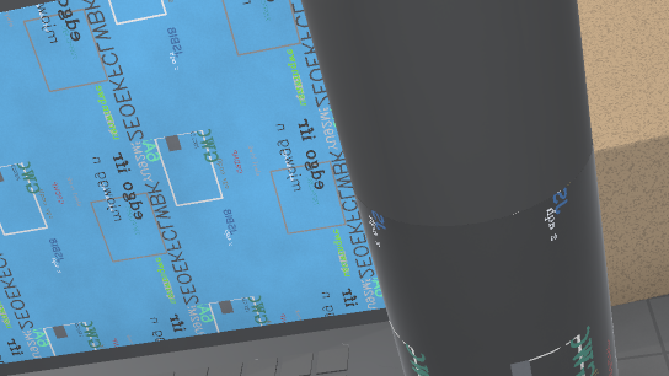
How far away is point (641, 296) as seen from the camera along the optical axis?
19.02 inches

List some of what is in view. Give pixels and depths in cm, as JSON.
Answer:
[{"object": "laptop", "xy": [101, 254], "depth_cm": 50.1}]

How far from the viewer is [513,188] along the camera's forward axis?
305mm

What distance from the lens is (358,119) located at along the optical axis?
0.307m

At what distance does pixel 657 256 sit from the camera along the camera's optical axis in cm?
47.0

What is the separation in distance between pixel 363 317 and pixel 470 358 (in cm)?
16.1

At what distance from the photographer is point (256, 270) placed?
0.496 metres

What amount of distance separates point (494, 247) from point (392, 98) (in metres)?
0.063

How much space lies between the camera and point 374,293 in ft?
1.621

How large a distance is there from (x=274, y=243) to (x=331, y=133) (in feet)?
0.224

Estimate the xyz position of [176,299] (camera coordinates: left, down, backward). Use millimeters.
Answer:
(84, 59, -508)

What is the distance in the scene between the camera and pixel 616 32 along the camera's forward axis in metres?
0.530

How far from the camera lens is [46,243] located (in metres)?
0.502

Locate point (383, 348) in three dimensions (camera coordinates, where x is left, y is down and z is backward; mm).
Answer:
(-25, 82, -485)
